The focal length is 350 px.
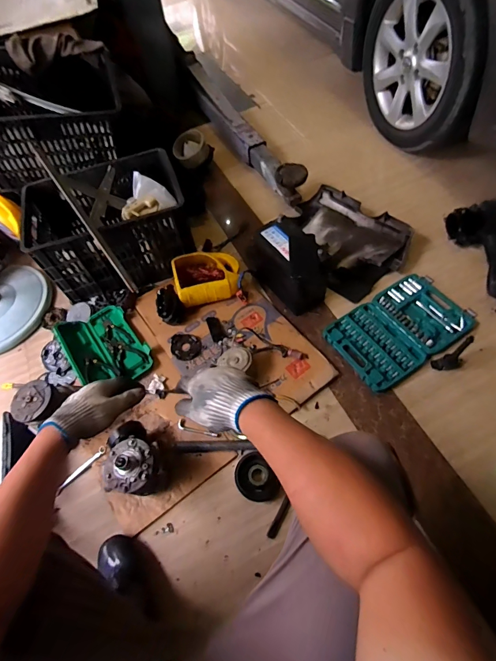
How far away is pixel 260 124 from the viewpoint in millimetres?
1820

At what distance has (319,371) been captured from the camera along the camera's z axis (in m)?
1.02

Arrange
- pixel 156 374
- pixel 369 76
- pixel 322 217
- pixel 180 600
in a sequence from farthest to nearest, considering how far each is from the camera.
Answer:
1. pixel 369 76
2. pixel 322 217
3. pixel 156 374
4. pixel 180 600

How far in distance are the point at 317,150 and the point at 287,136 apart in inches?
7.36

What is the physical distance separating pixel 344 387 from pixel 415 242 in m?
0.62

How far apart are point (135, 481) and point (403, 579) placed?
0.60 meters

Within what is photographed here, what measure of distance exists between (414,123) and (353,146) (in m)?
0.31

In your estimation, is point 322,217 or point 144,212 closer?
point 144,212

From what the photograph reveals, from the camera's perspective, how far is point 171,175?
1211 mm

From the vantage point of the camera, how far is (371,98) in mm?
1659

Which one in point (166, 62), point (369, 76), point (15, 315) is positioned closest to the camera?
point (15, 315)

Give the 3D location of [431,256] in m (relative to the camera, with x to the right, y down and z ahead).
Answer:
(0.641, -0.258, 1.235)

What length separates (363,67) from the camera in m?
1.64

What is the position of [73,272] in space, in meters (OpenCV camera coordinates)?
(-0.564, -0.187, 1.139)

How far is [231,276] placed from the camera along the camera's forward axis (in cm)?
114.3

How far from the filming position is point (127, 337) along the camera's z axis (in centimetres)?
111.1

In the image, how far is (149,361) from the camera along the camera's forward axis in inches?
42.10

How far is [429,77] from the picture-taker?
1.33 m

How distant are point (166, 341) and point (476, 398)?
2.978ft

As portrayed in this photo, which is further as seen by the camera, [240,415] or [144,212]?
[144,212]

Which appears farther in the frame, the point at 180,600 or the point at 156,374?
the point at 156,374

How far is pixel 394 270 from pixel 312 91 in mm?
1682

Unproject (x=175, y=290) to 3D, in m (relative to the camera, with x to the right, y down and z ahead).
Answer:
(-0.232, -0.127, 1.130)
